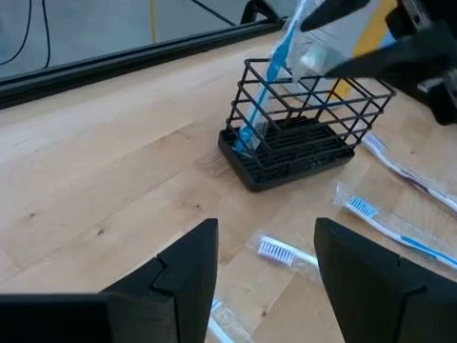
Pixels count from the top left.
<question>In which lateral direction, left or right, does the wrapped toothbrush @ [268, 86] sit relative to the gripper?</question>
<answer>right</answer>
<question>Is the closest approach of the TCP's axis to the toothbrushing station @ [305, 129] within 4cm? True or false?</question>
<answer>false</answer>
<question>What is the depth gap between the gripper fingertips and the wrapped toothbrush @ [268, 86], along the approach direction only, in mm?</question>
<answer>192mm</answer>
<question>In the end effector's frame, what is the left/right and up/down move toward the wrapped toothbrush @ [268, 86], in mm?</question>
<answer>18mm right / 35mm up</answer>
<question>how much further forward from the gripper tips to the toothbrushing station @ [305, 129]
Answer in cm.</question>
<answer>25.4cm</answer>
